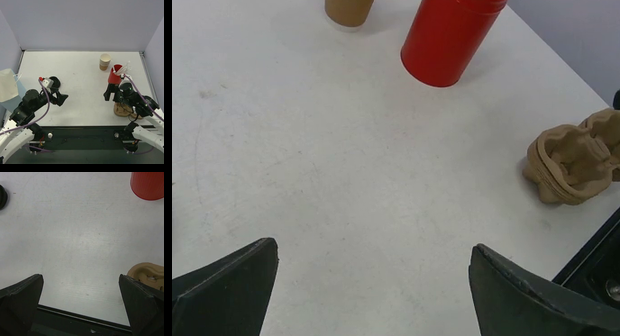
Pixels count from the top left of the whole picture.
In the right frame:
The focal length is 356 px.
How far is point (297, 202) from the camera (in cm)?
40.4
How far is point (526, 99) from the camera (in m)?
0.599
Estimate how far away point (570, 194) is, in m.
0.453
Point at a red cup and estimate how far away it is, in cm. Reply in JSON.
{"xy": [451, 34], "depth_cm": 46.7}
